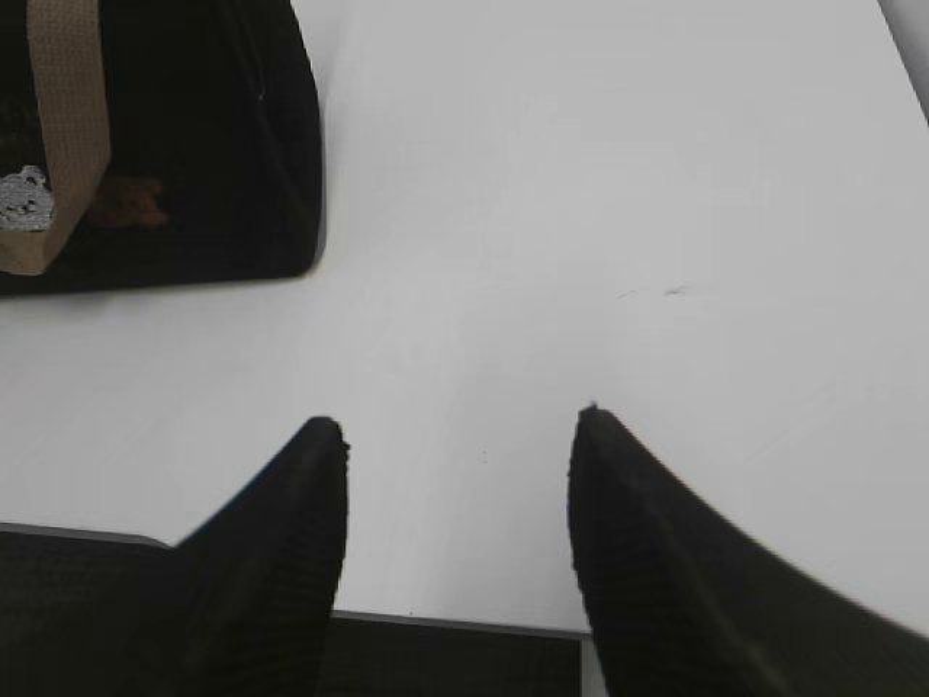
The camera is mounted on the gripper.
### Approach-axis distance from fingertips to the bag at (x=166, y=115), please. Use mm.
~224 millimeters

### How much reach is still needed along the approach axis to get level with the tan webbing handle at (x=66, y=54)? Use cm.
~19.7 centimeters

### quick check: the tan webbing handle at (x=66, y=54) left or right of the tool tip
Left

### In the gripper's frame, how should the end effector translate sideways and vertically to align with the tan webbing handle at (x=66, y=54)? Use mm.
Left: 147 millimeters and up: 53 millimeters

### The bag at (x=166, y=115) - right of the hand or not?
No

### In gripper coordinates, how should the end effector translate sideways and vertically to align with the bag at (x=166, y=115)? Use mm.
Left: 123 millimeters and up: 26 millimeters

